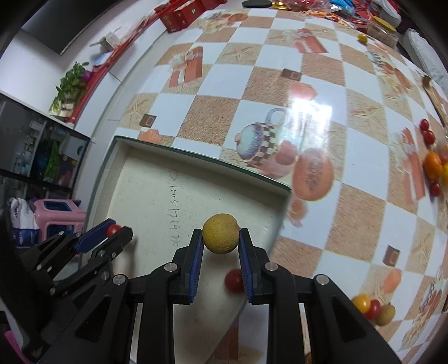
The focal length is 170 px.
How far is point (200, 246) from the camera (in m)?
0.10
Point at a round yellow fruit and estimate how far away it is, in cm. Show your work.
Position in the image: (221, 237)
Endpoints: (221, 213), (221, 253)
Apparent size = 253 - 213 = 40 px
Physical size ≈ 2.7 cm
Distance = focal length · physical size / apparent size = 170 · 2.7 / 40 = 11.5 cm
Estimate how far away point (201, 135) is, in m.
0.19
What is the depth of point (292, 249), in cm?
14.1
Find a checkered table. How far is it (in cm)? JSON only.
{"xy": [252, 83], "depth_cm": 18.3}
